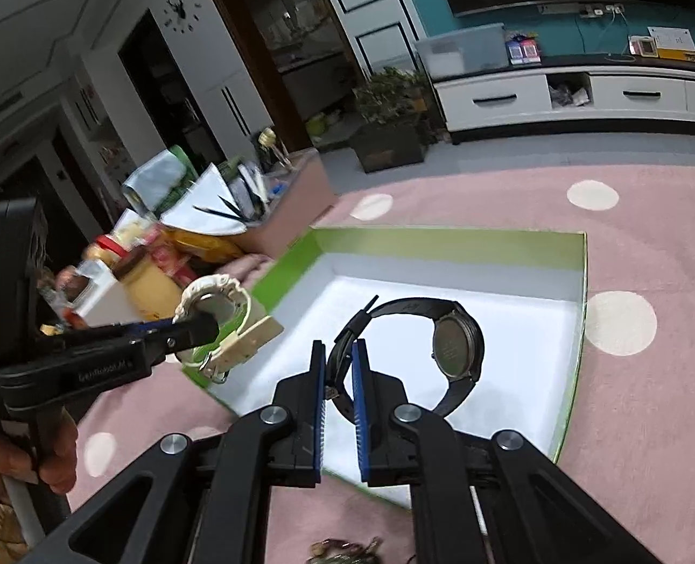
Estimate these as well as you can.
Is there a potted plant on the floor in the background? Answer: Yes, a leafy plant in a dark square pot stands on the floor near the doorway.
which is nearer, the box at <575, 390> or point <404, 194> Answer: The box at <575, 390>
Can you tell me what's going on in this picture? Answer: Two black grippers are working over a shallow white box with green edges on a pink polka-dot cloth, with a black-strapped watch at the nearer gripper and a pale-strapped watch at the other, in a home living area.
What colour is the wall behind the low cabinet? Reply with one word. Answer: Teal
